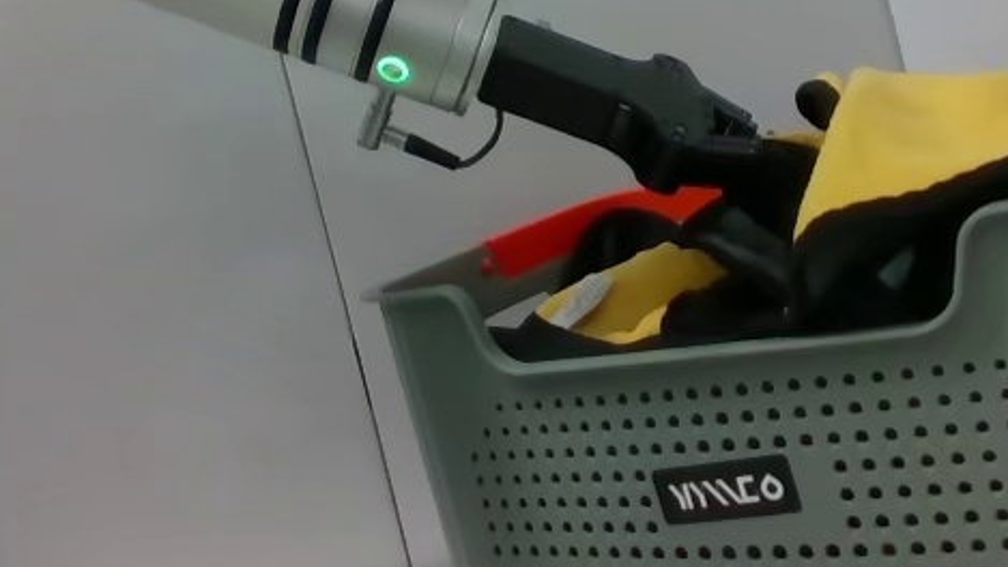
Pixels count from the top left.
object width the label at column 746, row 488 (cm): 2.2
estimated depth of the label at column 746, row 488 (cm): 48.1
